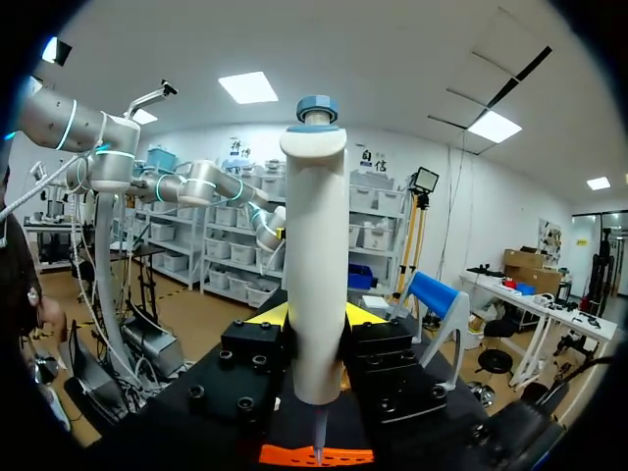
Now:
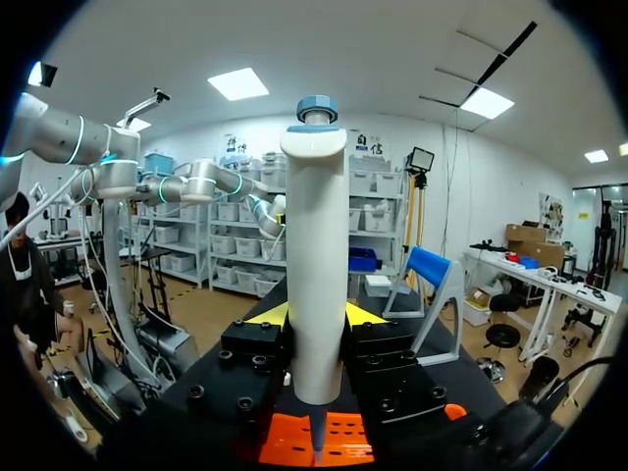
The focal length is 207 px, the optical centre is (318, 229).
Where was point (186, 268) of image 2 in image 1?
[179, 268]
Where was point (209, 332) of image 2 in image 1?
[195, 337]
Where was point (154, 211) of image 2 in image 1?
[151, 208]
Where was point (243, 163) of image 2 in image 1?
[246, 168]
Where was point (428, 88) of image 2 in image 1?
[437, 108]
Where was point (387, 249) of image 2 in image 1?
[383, 268]
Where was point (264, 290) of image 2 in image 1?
[255, 299]
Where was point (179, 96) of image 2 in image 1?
[187, 92]
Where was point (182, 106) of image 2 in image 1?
[189, 103]
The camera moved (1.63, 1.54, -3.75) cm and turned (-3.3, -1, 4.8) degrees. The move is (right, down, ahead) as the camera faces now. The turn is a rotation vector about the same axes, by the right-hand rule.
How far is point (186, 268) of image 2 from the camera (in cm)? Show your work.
In image 1: (179, 268)
Lens distortion: too large to triangulate
Estimated depth ≈ 274.4 cm
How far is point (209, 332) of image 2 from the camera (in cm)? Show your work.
In image 1: (195, 337)
Lens distortion: too large to triangulate
Estimated depth ≈ 155.9 cm
